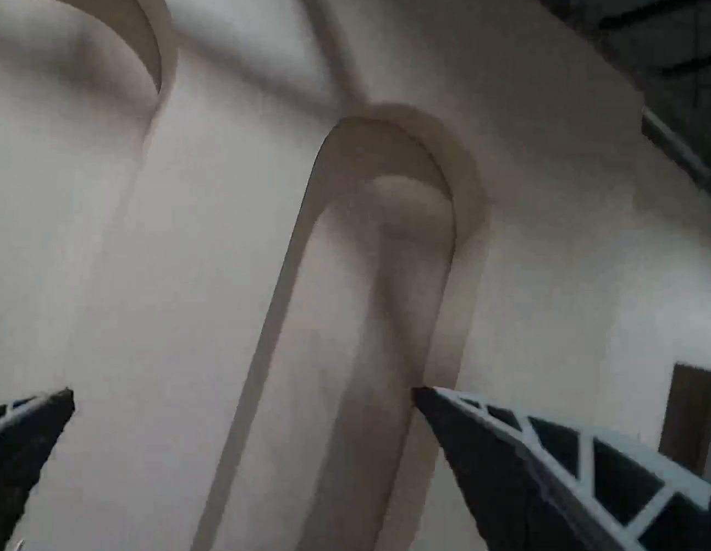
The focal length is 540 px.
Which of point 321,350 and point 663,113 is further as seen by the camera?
point 663,113

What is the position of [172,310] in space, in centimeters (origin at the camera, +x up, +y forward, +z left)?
(-10.2, 141.7, 49.2)

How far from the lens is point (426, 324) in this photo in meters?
2.158

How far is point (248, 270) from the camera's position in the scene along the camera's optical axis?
1.543 meters

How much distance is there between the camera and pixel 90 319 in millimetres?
1294

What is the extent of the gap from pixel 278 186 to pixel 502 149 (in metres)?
0.995

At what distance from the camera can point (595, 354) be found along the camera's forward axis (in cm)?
242.5

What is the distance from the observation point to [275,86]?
5.251ft

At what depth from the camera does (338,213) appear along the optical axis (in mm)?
1950

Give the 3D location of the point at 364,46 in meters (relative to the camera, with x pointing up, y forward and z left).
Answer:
(0.778, 1.791, -0.048)

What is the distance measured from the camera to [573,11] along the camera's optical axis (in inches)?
95.38

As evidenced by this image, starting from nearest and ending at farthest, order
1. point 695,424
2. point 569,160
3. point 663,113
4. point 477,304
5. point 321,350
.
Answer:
1. point 321,350
2. point 477,304
3. point 569,160
4. point 663,113
5. point 695,424

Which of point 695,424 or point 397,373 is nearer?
point 397,373

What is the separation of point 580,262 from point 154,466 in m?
1.894

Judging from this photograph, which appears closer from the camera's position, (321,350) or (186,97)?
(186,97)

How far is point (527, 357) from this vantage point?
7.157ft

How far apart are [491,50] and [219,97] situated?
1.193m

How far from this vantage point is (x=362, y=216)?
2005 mm

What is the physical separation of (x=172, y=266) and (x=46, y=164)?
492 mm

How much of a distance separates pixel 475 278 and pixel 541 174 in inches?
21.93

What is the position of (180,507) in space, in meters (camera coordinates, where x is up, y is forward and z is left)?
(-0.651, 1.420, 0.470)

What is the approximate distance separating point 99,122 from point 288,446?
1230 mm

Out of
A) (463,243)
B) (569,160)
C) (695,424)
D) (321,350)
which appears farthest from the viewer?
(695,424)
